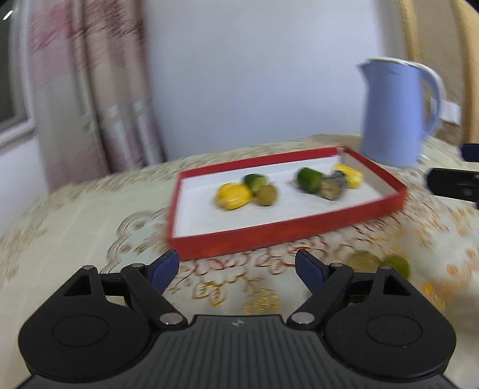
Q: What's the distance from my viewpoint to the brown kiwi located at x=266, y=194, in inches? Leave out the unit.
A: 11.7
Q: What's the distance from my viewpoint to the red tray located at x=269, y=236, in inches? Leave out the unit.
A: 9.1
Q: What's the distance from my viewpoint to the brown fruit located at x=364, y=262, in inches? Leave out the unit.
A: 6.3
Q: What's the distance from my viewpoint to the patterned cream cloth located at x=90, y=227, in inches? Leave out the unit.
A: 12.3
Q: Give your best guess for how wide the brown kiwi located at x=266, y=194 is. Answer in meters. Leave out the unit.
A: 0.029
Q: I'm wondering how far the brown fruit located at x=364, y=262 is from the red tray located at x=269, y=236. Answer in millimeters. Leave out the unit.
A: 102
